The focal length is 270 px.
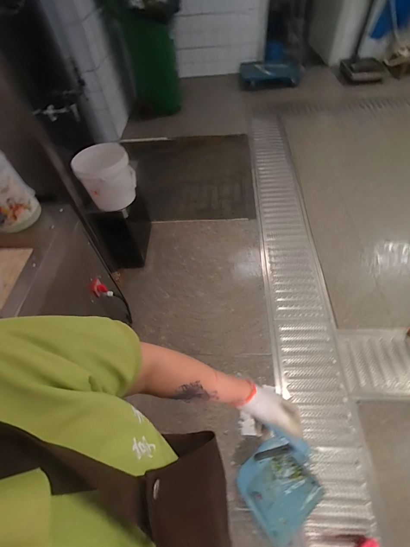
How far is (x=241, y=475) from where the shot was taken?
1.042 m

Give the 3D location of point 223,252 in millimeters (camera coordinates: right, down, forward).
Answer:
(130, -148, 1901)

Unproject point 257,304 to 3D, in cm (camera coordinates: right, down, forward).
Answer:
(30.1, 18.1, 158.9)

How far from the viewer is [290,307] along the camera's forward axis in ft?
5.171

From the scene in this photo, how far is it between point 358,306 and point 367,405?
0.526 meters

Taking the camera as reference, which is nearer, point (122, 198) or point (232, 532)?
point (232, 532)

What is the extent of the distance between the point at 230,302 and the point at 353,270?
2.554ft

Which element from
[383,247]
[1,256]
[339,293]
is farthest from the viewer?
[383,247]

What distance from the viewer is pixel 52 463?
0.566 ft

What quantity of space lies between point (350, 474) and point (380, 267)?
1142 millimetres

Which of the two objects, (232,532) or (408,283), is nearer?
(232,532)

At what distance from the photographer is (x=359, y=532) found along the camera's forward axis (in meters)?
1.007

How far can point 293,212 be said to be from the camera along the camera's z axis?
6.723 feet

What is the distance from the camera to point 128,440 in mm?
229

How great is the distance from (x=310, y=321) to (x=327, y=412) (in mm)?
455

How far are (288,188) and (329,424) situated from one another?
5.618ft

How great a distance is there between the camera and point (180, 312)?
163.0cm

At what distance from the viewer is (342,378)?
130.7 cm

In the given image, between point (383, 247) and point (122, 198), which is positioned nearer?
point (122, 198)

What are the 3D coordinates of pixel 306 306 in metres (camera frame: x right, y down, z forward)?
(0.581, 0.189, 1.570)

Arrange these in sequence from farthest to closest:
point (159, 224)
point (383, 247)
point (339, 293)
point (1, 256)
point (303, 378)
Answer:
point (159, 224), point (383, 247), point (339, 293), point (303, 378), point (1, 256)

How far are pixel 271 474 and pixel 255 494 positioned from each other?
0.312ft

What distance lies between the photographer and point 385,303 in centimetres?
152.1
